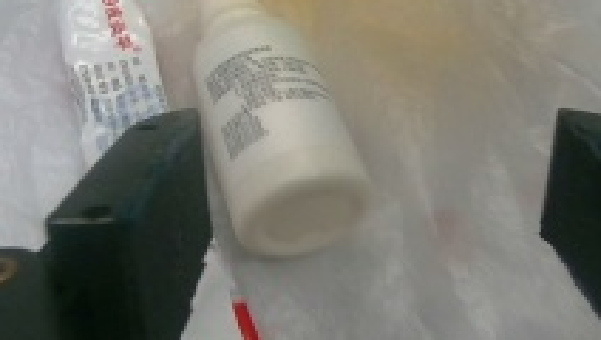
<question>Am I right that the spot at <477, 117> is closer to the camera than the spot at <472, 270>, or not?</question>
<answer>No</answer>
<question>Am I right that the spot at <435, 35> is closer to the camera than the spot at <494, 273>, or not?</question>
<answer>No</answer>
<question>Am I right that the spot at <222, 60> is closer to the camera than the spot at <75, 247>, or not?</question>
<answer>No</answer>
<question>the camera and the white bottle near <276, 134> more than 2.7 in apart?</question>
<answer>Yes</answer>
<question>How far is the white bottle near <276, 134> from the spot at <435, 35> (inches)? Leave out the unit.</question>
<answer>3.0</answer>
